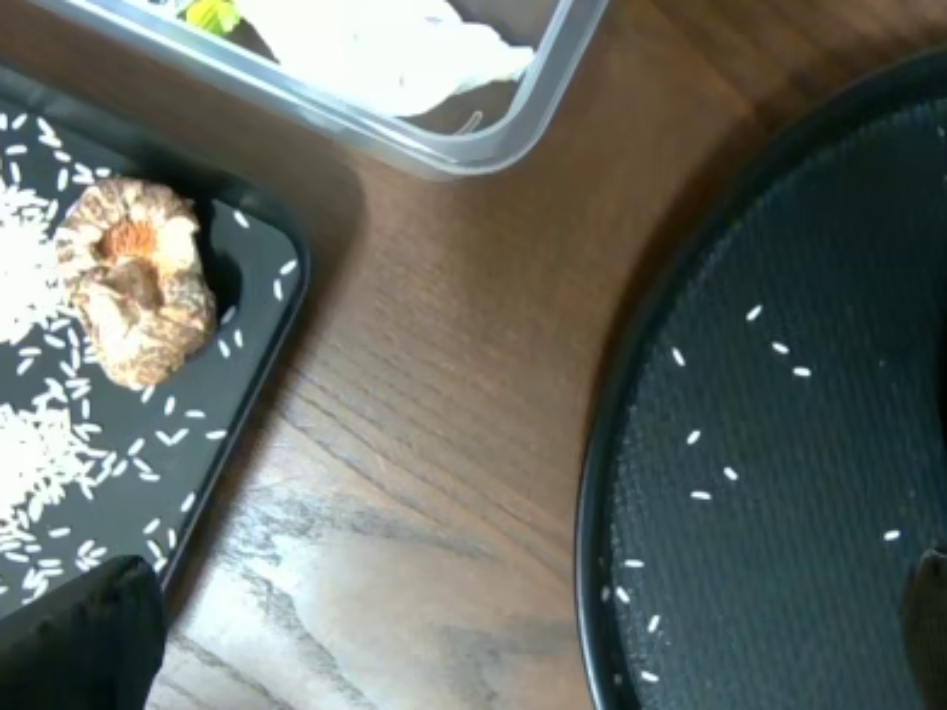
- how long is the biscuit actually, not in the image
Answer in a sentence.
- It's about 6.5 cm long.
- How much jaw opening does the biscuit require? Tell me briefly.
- Approximately 4.1 cm.
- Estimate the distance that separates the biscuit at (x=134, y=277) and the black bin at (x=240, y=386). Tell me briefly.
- Just about 4.8 cm.
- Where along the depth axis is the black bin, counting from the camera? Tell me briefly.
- Around 26.2 cm.
